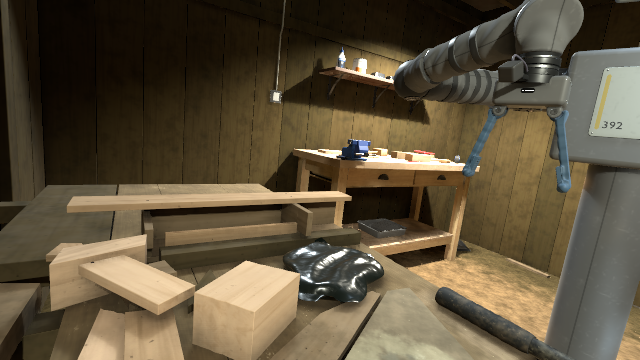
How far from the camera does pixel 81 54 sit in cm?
157.2

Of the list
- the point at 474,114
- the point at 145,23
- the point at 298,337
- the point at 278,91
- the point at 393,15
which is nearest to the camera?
the point at 298,337

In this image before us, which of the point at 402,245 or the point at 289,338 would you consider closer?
the point at 289,338

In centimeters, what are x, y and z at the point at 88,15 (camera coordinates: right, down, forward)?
(-119.2, -84.7, 155.8)

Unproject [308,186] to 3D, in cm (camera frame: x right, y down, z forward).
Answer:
(-9.4, 5.3, 246.9)

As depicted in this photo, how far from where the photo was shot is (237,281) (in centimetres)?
37.8

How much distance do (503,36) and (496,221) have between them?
3050 mm

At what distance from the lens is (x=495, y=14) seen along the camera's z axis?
309.7cm

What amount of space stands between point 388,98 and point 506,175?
4.717 ft

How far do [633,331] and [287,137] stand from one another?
259.6 cm

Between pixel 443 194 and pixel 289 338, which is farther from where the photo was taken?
pixel 443 194

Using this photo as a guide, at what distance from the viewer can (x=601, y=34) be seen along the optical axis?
2405 millimetres

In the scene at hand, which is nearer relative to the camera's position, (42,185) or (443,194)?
(42,185)

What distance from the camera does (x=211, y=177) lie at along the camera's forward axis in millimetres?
2046

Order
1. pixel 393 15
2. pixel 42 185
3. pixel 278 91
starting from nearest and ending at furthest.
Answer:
1. pixel 42 185
2. pixel 278 91
3. pixel 393 15

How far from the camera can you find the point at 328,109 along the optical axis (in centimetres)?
242.8

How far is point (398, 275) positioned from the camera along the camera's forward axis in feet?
1.94

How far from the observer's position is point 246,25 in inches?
77.83

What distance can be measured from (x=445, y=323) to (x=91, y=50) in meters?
2.01

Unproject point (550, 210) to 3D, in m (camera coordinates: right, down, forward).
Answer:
(2.052, 0.271, 2.693)

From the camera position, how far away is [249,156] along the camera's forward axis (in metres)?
2.16

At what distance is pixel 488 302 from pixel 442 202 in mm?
1534

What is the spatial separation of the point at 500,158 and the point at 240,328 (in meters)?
3.35
